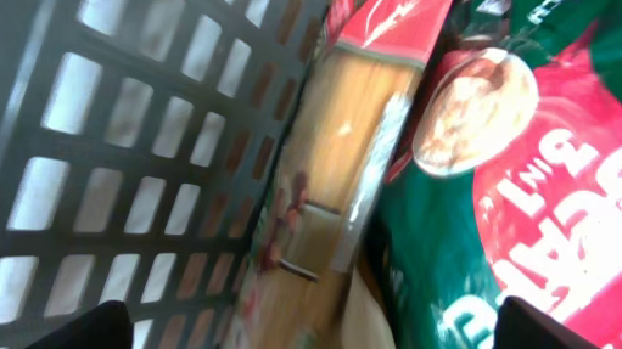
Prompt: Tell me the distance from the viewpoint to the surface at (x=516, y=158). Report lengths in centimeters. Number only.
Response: 15.0

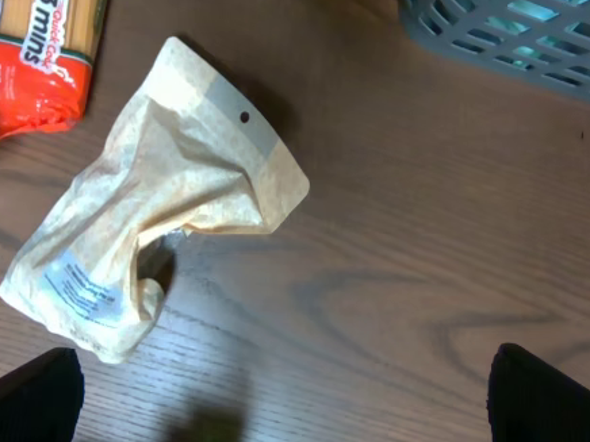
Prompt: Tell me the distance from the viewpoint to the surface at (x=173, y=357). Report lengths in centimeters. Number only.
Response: 32.9

